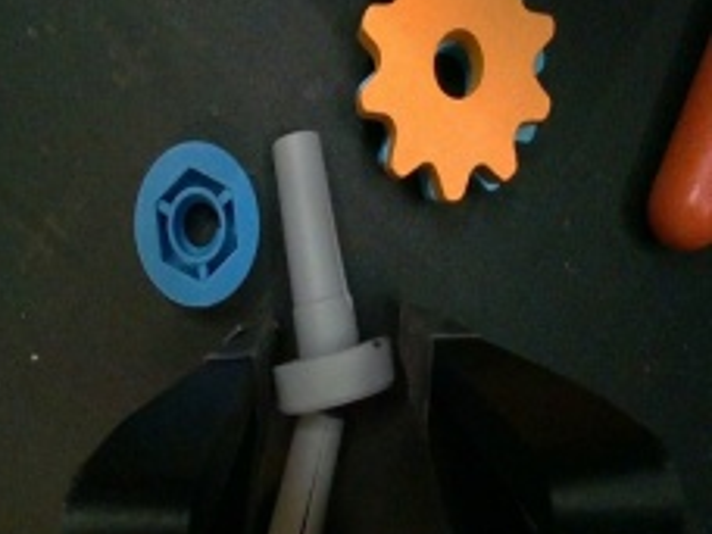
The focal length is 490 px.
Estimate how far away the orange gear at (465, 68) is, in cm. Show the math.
Physical size ≈ 5.0 cm
Opposite edges: (367, 16), (546, 112)
Size in pixels = √((546 − 367)² + (112 − 16)²) = 203 px
Depth = focal length × physical size ÷ size in pixels = 490 × 5.0 ÷ 203 = 12.1 cm
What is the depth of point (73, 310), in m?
0.14
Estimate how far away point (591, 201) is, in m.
0.15
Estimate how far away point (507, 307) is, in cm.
14.5
